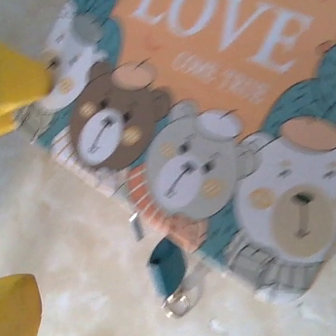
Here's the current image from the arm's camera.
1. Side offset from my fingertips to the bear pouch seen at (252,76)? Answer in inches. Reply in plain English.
About 0.9 in to the right, I think.
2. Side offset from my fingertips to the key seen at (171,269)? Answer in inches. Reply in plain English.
About 0.5 in to the left, I think.
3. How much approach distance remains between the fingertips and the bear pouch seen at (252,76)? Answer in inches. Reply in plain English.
Close to 3.3 in.
